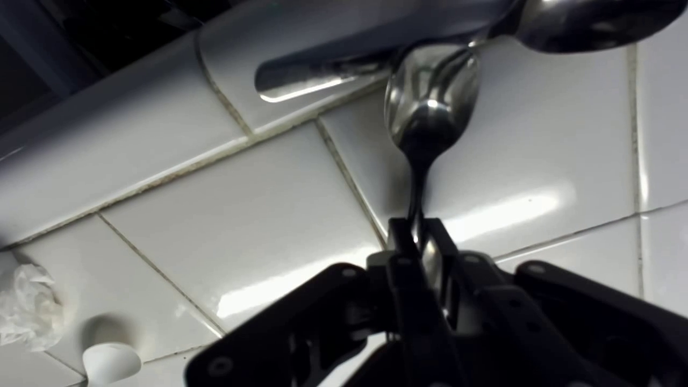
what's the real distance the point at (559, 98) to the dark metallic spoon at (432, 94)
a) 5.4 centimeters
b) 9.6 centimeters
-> a) 5.4 centimeters
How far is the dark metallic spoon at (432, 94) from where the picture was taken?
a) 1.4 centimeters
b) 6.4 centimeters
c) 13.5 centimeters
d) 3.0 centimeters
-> c) 13.5 centimeters
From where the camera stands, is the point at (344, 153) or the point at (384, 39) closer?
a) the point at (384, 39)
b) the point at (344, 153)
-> a) the point at (384, 39)
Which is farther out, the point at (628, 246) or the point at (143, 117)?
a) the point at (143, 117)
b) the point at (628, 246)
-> b) the point at (628, 246)
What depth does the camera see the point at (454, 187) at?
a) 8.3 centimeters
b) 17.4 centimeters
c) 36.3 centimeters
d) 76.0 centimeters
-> b) 17.4 centimeters
